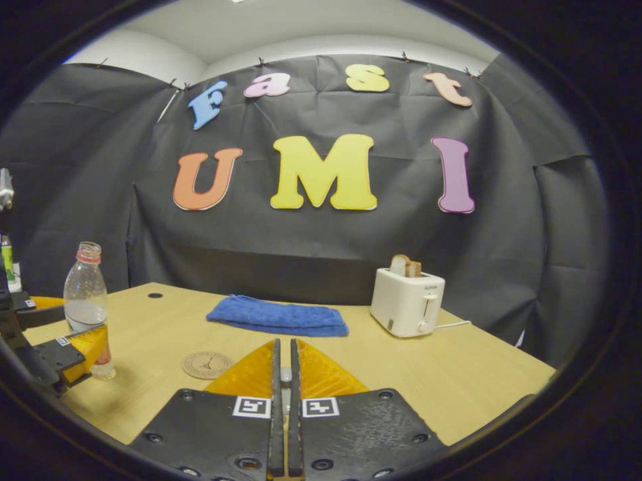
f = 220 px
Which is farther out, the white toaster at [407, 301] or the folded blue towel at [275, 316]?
The folded blue towel

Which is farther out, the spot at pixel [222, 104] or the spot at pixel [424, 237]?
The spot at pixel [222, 104]

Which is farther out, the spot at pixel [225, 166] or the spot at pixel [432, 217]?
The spot at pixel [225, 166]

